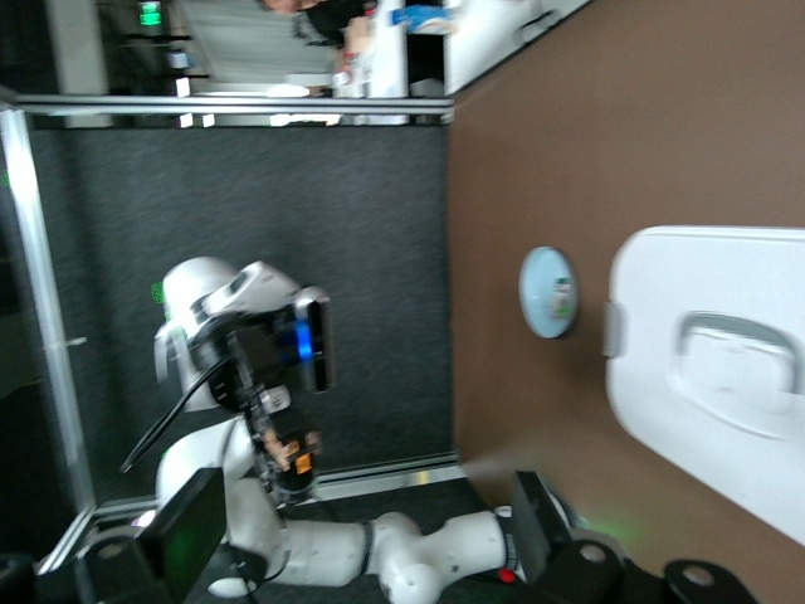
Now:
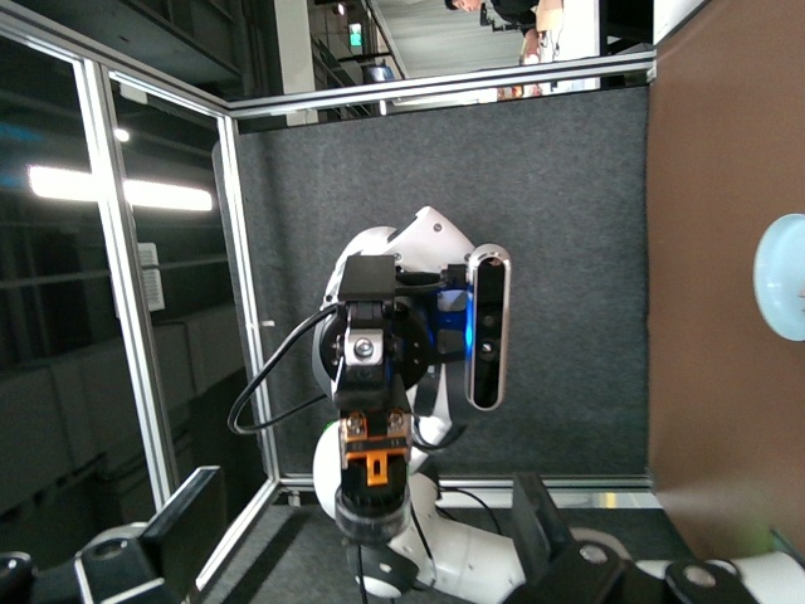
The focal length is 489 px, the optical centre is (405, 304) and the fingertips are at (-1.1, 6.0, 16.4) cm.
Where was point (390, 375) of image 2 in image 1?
[295, 411]
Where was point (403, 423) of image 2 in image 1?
[313, 437]
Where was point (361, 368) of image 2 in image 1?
[278, 412]
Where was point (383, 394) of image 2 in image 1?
[297, 423]
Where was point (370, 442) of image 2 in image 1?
[300, 452]
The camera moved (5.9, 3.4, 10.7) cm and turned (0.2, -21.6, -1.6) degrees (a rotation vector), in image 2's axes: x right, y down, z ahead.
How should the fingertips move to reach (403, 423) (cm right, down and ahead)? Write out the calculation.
Same point in image 1: (313, 437)
Lens distortion: small
Without the rotation = (313, 437) rotated by (-0.2, 21.6, 1.6) degrees = (496, 439)
Shift in x = 496 − 403 = 93 px
Pixels from centre = 496 − 405 = 91 px
Depth = (focal length × move right − pixels from centre × move ahead) ÷ shift = (489 × 5.9 − 91 × 10.7) ÷ 93 = (2885.1 − 973.7) ÷ 93 = 1911.4 ÷ 93 = 20.6 cm
Right of the camera = (x − centre x) × depth ÷ focal length = (403 − 405) × 20.6 ÷ 489 = -0.1 cm
Down from the camera = (y − centre y) × depth ÷ focal length = (423 − 304) × 20.6 ÷ 489 = 5.0 cm
Offset = (right, down, depth) − fingertips = (-0.1, 5.0, 20.6) − (-1.1, 6.0, 16.4) = (1.0, -1.0, 4.2) cm
Would closing now pinch that exact spot? no
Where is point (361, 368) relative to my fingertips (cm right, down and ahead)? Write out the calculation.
Same point in image 1: (278, 412)
Lens distortion: small
Without the rotation = (278, 412) rotated by (-0.2, 21.6, 1.6) degrees = (462, 410)
Shift in x = 462 − 361 = 101 px
Pixels from centre = 462 − 405 = 57 px
Depth = (focal length × move right − pixels from centre × move ahead) ÷ shift = (489 × 5.9 − 57 × 10.7) ÷ 101 = (2885.1 − 609.9) ÷ 101 = 2275.2 ÷ 101 = 22.5 cm
Right of the camera = (x − centre x) × depth ÷ focal length = (361 − 405) × 22.5 ÷ 489 = -2.0 cm
Down from the camera = (y − centre y) × depth ÷ focal length = (368 − 304) × 22.5 ÷ 489 = 2.9 cm
Offset = (right, down, depth) − fingertips = (-2.0, 2.9, 22.5) − (-1.1, 6.0, 16.4) = (-0.9, -3.1, 6.1) cm
Would closing now pinch that exact spot? no
